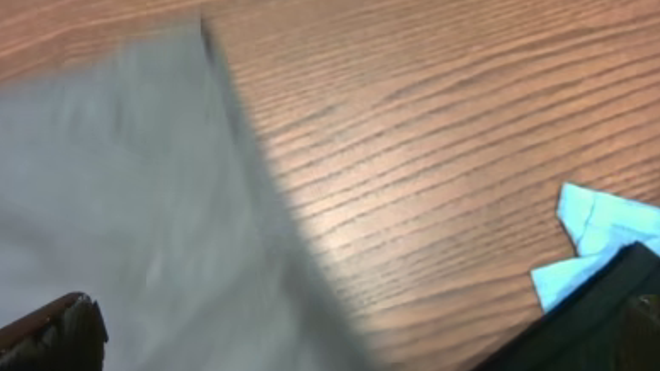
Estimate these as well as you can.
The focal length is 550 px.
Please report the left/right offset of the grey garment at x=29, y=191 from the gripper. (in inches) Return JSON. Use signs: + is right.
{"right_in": -7.8}
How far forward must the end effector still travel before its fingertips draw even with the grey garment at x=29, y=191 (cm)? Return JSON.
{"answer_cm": 20.8}
